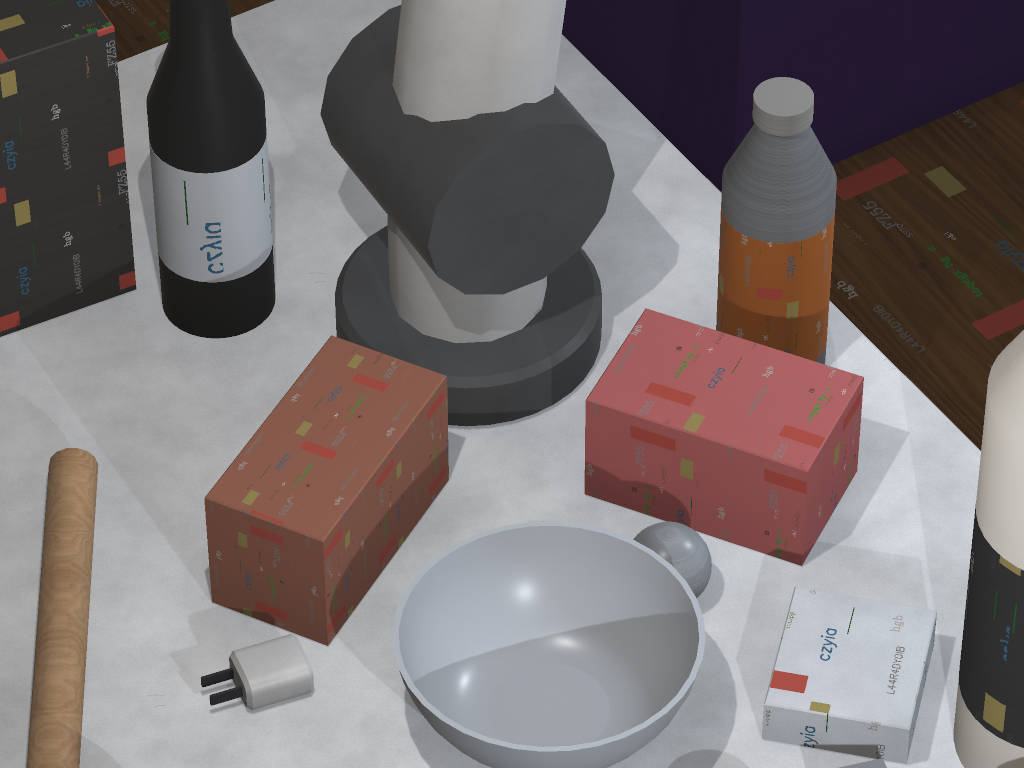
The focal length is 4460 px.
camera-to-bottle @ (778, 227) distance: 2.22 metres.
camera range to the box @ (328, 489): 2.15 metres.
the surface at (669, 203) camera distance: 2.41 metres.
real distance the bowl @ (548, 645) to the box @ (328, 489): 0.13 metres.
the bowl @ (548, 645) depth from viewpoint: 2.17 metres.
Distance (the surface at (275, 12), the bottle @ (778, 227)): 0.43 metres.
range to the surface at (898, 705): 2.11 metres.
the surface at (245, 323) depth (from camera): 2.33 metres.
